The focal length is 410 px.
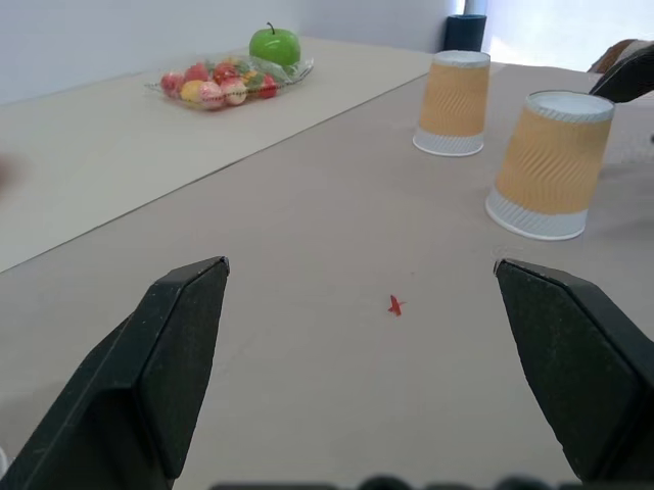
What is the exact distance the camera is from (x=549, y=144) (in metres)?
0.264

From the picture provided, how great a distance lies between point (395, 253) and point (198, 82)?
38.4cm

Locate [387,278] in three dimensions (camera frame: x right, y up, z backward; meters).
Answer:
(0.039, -0.021, -0.257)

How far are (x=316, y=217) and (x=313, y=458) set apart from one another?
183 mm

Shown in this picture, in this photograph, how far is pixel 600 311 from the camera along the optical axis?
0.070 meters

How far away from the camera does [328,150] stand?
414 millimetres

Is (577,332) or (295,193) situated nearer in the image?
(577,332)

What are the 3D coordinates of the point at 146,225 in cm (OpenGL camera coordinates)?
(-13.8, 1.6, -31.0)

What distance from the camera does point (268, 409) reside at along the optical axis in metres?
0.186

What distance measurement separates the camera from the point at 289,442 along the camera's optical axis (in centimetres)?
17.3

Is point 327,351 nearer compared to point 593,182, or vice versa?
point 327,351

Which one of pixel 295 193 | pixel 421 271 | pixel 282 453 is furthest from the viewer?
pixel 295 193

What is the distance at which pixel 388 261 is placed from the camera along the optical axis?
0.886 feet

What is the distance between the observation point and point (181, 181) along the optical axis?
0.364 metres

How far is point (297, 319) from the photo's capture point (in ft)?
0.754

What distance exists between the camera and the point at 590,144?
0.257 m

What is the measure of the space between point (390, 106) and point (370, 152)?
156mm

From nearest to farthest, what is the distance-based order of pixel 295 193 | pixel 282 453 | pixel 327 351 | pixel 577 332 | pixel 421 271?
pixel 577 332 < pixel 282 453 < pixel 327 351 < pixel 421 271 < pixel 295 193

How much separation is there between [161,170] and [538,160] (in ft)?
1.050

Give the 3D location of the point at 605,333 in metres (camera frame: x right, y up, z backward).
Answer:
(0.046, -0.015, -0.066)

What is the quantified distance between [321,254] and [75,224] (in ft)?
0.649

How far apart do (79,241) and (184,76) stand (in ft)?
1.096

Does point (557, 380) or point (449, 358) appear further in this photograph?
point (449, 358)
